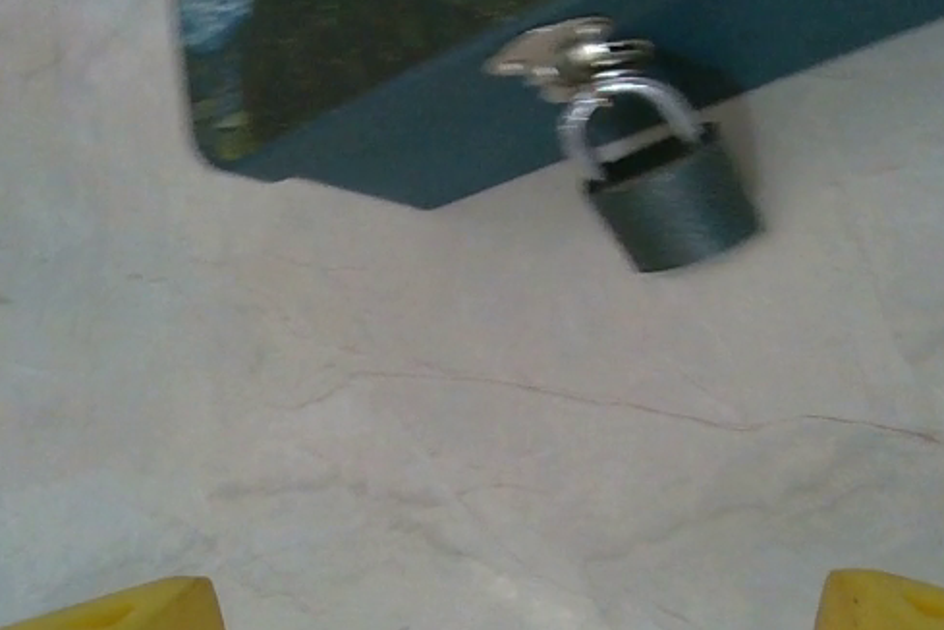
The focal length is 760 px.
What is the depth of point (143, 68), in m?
0.307
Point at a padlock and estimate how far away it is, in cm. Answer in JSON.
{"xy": [674, 203], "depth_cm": 16.5}
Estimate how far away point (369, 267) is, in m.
0.241
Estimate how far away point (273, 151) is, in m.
0.159
